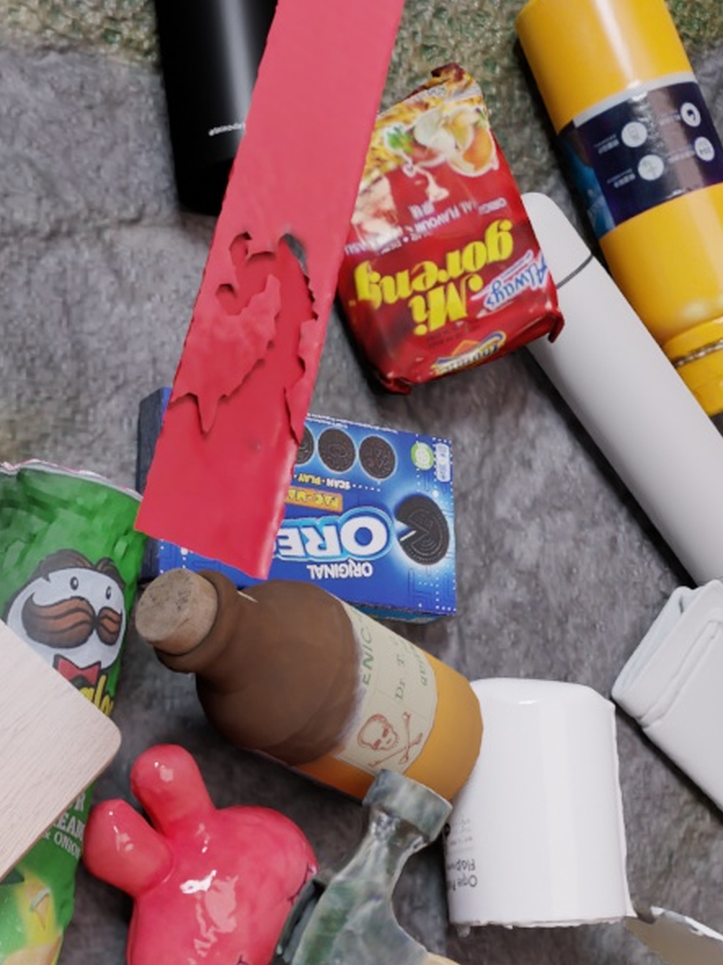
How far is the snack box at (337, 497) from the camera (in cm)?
64.2
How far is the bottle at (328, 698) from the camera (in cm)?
57.4
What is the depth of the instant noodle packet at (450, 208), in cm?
68.9
